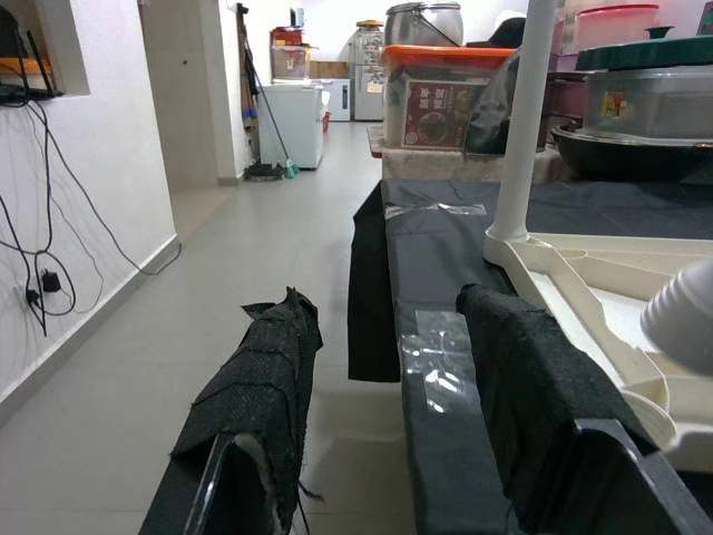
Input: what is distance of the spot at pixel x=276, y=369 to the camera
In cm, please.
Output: 7.3 centimeters.
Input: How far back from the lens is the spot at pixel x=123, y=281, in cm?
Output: 177.5 centimeters.
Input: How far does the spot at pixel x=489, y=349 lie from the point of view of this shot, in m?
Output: 0.088 meters.
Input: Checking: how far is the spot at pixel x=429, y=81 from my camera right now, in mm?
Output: 1198 millimeters.
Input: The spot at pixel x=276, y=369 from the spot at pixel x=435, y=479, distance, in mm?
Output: 224 millimeters.
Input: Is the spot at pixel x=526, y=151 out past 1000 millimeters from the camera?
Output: No.
